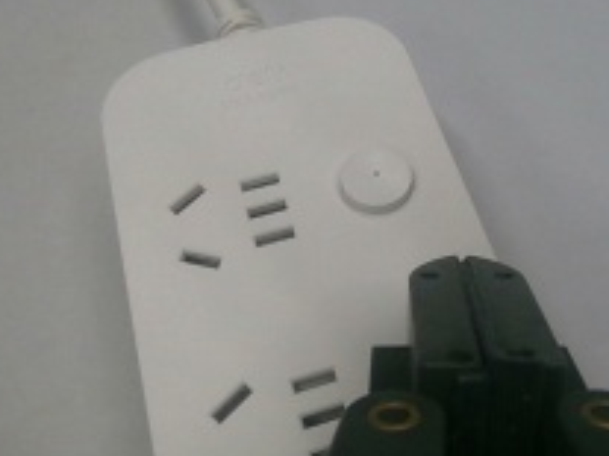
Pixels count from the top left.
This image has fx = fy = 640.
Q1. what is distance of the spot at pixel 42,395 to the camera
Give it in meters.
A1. That's 0.146 m.

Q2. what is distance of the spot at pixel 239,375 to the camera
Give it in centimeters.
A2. The depth is 11.2 cm.

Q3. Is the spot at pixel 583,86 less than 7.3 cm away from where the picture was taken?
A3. No

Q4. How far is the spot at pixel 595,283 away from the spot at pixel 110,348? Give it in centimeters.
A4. 11.4 cm

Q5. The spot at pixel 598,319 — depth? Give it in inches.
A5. The spot at pixel 598,319 sits about 5.6 in away.

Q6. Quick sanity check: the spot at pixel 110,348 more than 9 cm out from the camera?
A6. Yes

